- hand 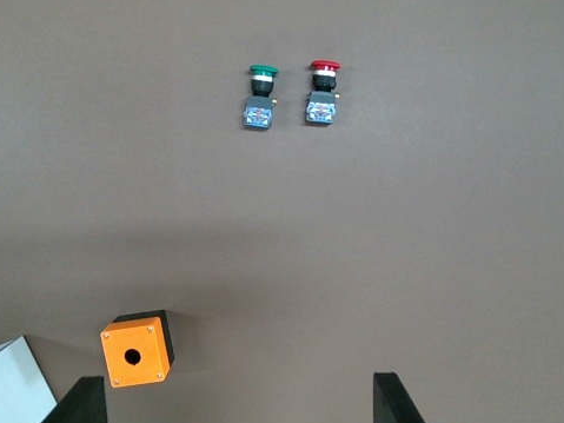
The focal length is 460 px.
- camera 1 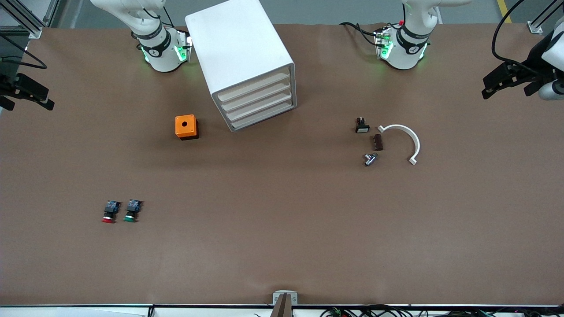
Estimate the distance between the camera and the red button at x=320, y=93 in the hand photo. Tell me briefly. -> Approximately 23.0 in.
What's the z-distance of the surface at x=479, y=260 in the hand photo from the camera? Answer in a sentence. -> The camera is 25.1 in from the surface at x=479, y=260 in the hand photo.
